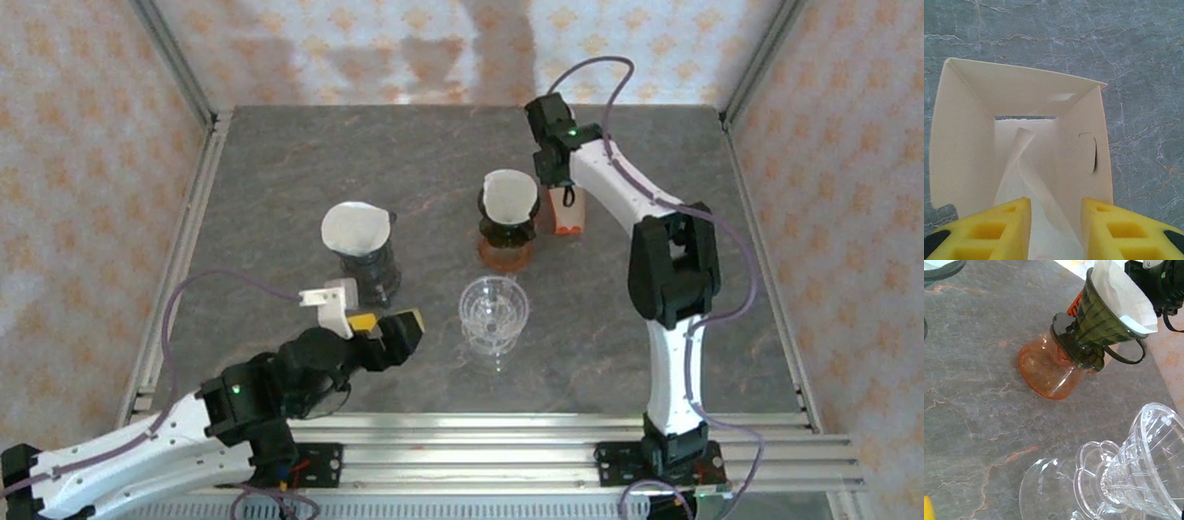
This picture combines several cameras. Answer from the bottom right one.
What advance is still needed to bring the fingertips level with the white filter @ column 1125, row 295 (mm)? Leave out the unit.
233
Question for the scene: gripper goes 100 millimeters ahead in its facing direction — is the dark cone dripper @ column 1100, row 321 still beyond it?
yes
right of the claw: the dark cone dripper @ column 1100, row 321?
yes
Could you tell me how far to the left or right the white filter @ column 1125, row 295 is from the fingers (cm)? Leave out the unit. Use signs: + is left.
-7.2
